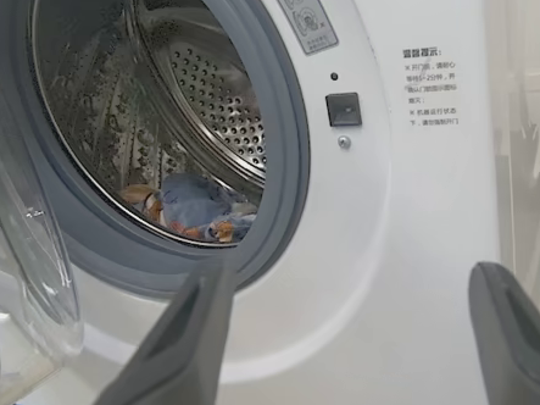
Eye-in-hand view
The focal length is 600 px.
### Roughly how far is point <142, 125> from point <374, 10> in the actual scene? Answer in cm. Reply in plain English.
Measured point to point, point <142, 125> and point <374, 10> are 56.6 cm apart.

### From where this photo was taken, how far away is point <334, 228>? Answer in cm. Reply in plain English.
Point <334, 228> lies at roughly 44.3 cm from the camera.

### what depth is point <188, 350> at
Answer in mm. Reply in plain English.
The estimated depth of point <188, 350> from the camera is 88 mm.

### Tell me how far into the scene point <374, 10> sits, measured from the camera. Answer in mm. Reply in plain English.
Point <374, 10> appears at a camera distance of 341 mm.

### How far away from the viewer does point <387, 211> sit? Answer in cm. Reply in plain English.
From the lens, point <387, 211> is about 39.5 cm away.

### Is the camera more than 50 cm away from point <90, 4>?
yes

